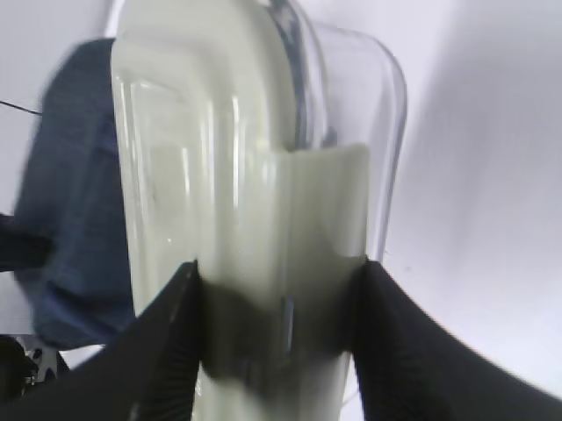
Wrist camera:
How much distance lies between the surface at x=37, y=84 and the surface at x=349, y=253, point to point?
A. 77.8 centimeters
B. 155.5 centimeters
A
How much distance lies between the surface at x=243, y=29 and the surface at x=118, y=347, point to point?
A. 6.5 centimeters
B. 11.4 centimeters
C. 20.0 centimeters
A
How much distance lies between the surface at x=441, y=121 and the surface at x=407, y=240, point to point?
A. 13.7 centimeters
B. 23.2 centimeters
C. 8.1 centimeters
C
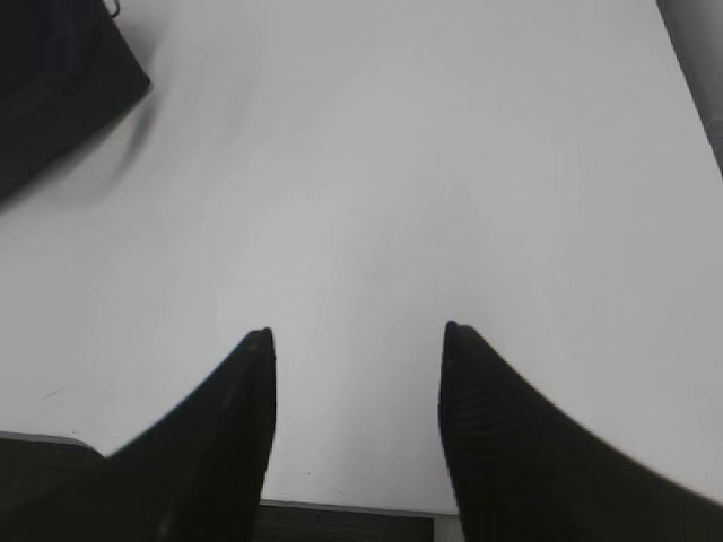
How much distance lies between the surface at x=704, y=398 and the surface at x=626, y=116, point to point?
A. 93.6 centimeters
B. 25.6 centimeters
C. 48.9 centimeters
B
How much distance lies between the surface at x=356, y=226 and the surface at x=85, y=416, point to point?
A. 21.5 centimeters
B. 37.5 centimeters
A
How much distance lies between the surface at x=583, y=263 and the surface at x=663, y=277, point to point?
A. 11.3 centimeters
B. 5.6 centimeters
B
